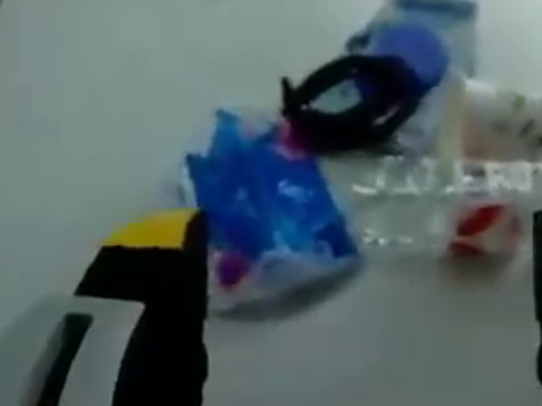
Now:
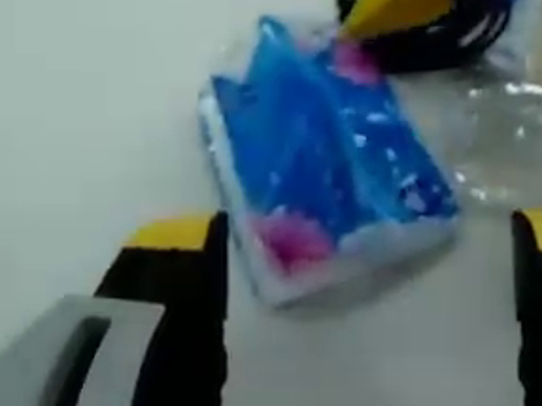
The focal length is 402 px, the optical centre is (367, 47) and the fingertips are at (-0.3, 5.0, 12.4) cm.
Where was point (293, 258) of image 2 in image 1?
[233, 281]
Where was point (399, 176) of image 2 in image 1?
[313, 227]
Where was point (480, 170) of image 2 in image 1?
[375, 223]
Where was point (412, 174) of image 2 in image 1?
[323, 225]
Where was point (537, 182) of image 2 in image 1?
[416, 230]
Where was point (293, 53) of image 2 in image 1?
[239, 138]
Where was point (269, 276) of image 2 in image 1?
[216, 292]
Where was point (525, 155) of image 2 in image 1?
[404, 210]
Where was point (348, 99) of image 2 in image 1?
[282, 171]
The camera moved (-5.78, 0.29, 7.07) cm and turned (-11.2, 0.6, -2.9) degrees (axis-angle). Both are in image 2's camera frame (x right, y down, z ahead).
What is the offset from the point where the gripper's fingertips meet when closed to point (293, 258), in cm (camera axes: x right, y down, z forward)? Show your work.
Match in image 1: (233, 281)
Lens distortion: too large to triangulate
Depth: about 15.4 cm
Right of the camera: about -3.2 cm
Down from the camera: about 9.1 cm
Offset = (right, down, depth) - fingertips = (-3.2, 9.1, 15.4) - (-0.3, 5.0, 12.4) = (-2.9, 4.1, 3.0) cm
Would the fingertips close on that exact spot? no
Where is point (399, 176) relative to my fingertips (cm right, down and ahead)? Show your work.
Match in image 1: (313, 227)
Lens distortion: too large to triangulate
Depth: about 19.0 cm
Right of the camera: about 1.6 cm
Down from the camera: about 6.3 cm
Offset = (right, down, depth) - fingertips = (1.6, 6.3, 19.0) - (-0.3, 5.0, 12.4) = (1.9, 1.3, 6.6) cm
Would the fingertips close on that exact spot? no
